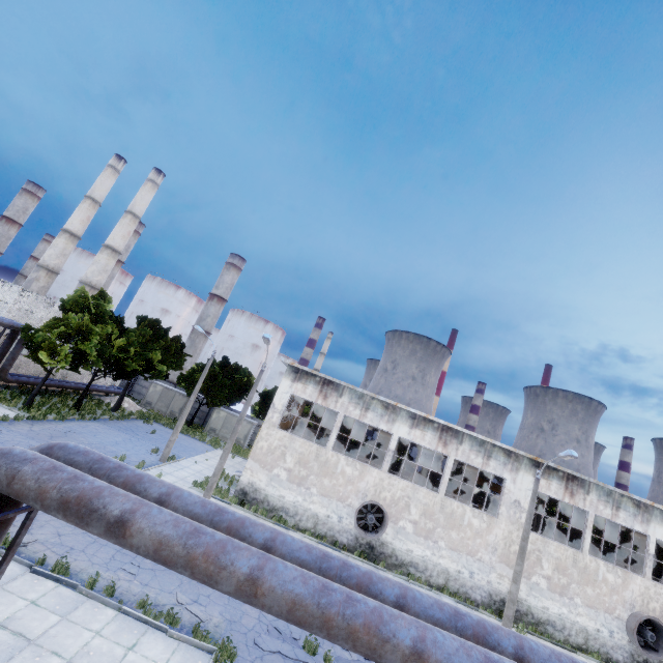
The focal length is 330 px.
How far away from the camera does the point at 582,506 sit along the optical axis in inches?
882

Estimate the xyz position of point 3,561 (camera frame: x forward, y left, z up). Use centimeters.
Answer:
(527, 521, -366)

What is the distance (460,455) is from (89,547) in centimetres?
2092

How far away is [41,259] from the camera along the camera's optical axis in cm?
4769

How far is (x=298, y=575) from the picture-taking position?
4383 mm

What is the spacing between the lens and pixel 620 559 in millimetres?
35688

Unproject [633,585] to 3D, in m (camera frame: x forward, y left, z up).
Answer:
(21.27, -19.37, -16.31)

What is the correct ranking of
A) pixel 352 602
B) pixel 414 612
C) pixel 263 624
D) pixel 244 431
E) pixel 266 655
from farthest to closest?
pixel 244 431 > pixel 263 624 > pixel 266 655 > pixel 414 612 > pixel 352 602

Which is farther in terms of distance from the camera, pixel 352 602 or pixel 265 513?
pixel 265 513

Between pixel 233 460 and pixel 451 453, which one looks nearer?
pixel 451 453

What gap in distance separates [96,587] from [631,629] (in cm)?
2945

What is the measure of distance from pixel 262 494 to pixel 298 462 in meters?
3.12

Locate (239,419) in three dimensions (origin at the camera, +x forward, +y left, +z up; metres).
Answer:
(19.09, 5.28, -5.04)

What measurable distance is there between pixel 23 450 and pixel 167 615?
8767mm

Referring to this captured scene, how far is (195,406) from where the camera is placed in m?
45.9

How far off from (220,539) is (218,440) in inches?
1427

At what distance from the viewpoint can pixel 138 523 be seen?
4371 mm

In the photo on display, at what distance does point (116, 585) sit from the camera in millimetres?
10750

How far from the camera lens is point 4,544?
1044 centimetres

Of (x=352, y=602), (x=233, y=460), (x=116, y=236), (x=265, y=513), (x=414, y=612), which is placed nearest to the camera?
(x=352, y=602)

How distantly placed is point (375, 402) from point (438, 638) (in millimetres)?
19760

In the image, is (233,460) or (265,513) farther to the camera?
(233,460)

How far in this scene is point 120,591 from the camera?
10602mm
